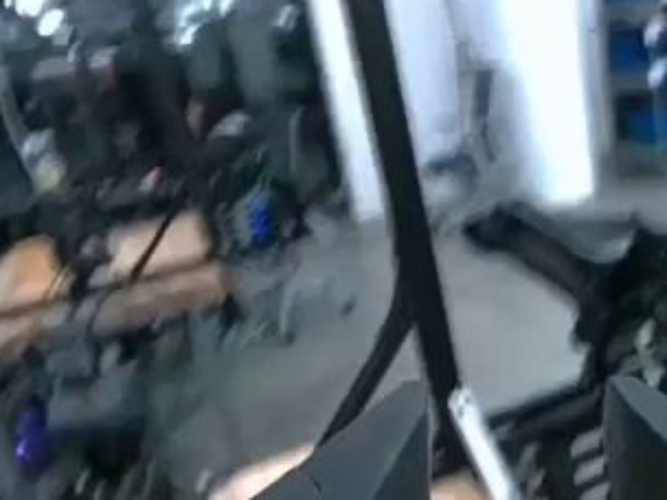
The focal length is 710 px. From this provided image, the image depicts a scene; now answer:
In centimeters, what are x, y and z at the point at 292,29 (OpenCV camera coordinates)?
(-18.4, -108.4, 364.9)

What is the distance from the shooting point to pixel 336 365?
282.7 cm

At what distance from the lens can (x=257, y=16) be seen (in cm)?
360.6

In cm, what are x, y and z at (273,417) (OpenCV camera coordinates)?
(-20.5, 59.2, 254.6)

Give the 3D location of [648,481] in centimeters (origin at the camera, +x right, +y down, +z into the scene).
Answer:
(3.8, 2.8, 8.0)

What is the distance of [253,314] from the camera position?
323.9 centimetres

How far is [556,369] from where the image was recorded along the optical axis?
2.515 meters

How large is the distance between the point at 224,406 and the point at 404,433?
2.703 metres

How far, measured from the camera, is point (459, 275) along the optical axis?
142.74 inches

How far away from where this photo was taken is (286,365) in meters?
2.929

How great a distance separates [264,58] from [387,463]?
12.211 feet

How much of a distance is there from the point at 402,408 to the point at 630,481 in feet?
0.103

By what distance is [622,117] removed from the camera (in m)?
4.414

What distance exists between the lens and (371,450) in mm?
79

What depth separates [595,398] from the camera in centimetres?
86.9
